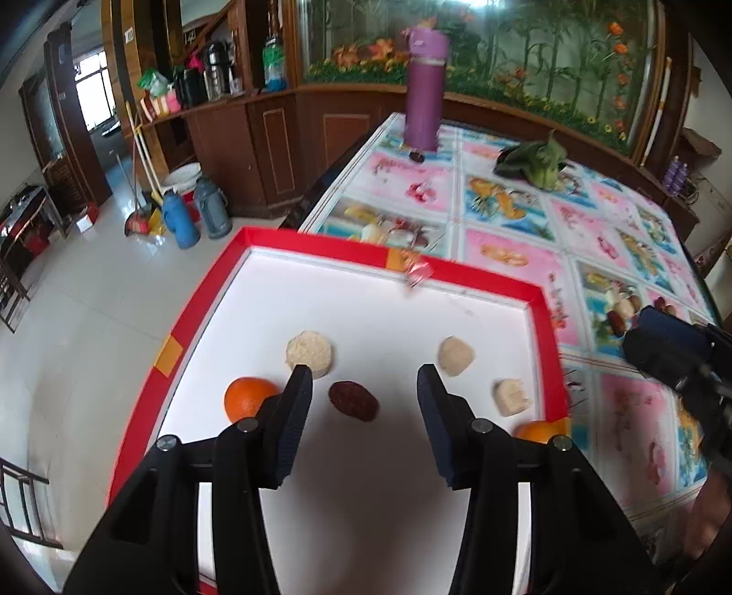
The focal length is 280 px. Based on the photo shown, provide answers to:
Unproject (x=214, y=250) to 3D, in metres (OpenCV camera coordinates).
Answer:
(-0.805, -0.281, 1.362)

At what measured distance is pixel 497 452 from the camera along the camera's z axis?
62 mm

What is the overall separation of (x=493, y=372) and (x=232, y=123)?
1.437 metres

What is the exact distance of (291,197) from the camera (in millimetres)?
1484

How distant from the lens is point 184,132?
1.378m

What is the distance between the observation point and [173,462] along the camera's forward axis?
5.5 centimetres

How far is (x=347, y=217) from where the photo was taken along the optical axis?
281mm

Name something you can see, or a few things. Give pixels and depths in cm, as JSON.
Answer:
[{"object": "white tray", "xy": [458, 275], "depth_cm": 21.2}, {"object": "wrinkled dark-red date", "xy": [353, 401], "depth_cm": 15.4}]

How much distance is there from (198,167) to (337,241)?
1660 millimetres

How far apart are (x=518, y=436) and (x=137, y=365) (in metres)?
1.369

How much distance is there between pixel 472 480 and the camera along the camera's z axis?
2.49 inches

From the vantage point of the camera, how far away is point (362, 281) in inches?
8.80

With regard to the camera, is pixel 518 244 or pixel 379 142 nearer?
pixel 518 244

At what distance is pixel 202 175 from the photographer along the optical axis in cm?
132.4

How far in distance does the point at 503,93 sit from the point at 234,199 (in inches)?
59.28

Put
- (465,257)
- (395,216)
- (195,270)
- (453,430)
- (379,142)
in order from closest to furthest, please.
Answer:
(453,430), (465,257), (395,216), (379,142), (195,270)

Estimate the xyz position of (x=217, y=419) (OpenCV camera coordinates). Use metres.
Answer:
(-0.091, 0.074, 0.148)

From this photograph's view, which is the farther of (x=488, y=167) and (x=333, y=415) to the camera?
(x=488, y=167)
